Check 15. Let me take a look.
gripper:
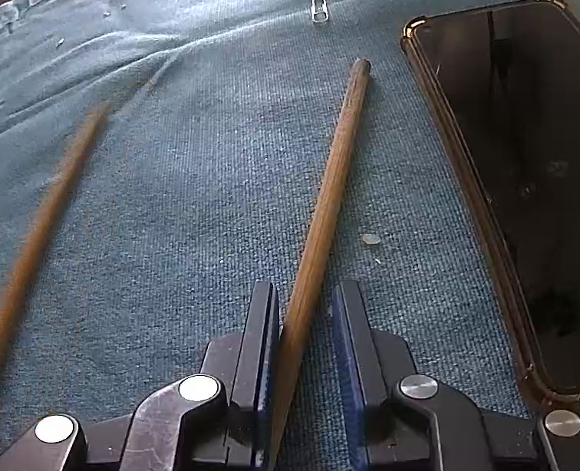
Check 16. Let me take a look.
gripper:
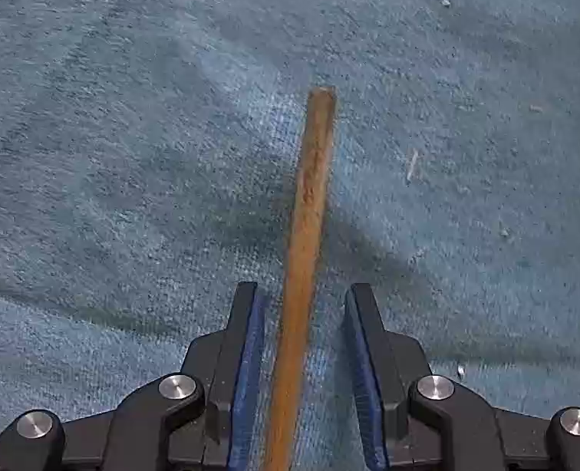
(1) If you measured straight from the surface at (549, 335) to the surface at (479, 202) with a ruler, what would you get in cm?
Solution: Looks like 4.7 cm.
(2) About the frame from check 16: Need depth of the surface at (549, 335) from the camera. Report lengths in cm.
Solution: 12.1 cm.
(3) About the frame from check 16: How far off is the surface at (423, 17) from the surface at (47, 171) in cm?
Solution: I get 11.0 cm.
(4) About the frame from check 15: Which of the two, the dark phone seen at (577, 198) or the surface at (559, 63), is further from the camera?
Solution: I'd go with the surface at (559, 63).
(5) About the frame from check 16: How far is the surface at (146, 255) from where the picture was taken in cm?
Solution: That's 11.9 cm.
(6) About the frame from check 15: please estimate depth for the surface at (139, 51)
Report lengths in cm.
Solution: I'd estimate 23.7 cm.
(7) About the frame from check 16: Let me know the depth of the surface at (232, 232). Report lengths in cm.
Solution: The depth is 11.8 cm.
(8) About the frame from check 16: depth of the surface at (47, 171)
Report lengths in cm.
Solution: Somewhere near 11.7 cm.
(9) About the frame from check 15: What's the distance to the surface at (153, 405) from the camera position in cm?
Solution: 7.5 cm from the camera.
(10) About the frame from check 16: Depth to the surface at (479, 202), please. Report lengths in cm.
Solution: Estimated at 11.7 cm.
